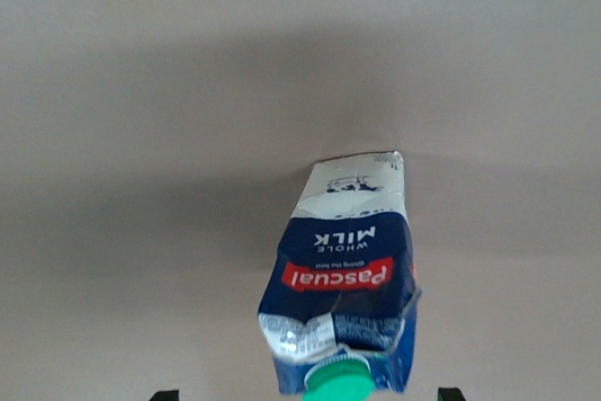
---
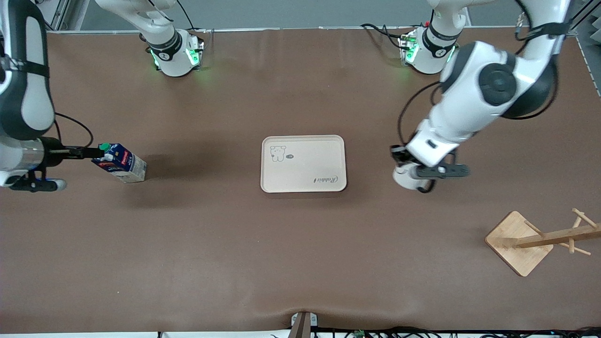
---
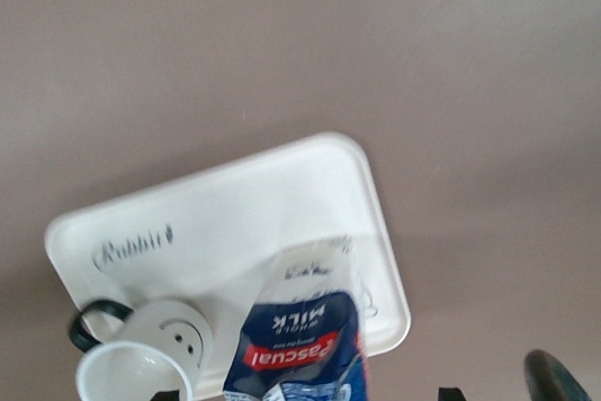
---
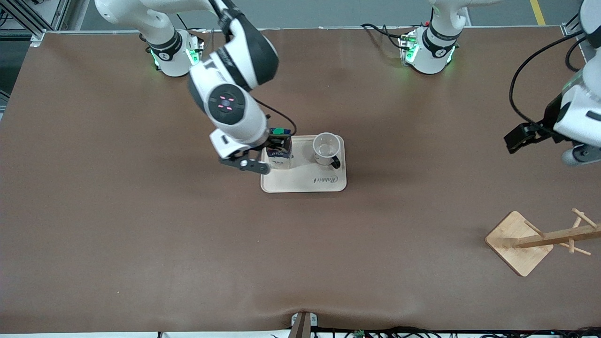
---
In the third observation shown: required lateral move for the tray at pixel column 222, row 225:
left
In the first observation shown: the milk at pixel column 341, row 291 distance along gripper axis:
46 millimeters
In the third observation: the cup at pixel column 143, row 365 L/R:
left
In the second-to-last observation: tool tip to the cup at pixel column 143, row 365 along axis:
223 millimeters
